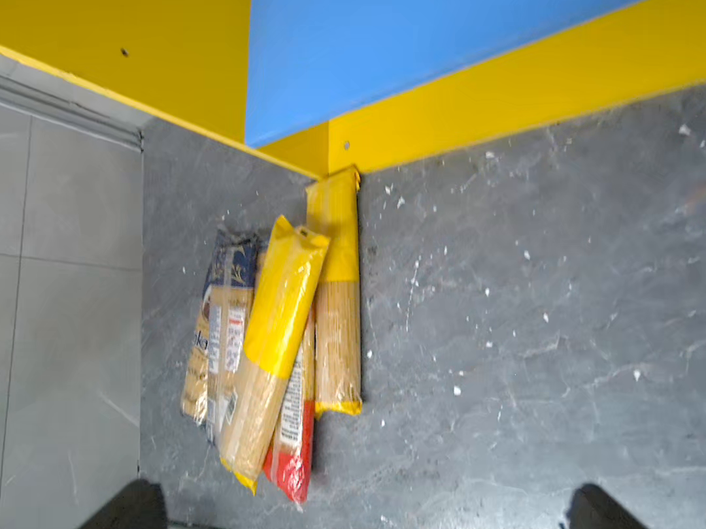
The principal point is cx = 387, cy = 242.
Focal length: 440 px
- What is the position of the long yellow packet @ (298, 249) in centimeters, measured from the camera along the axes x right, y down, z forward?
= -7.7, -0.2, 49.5
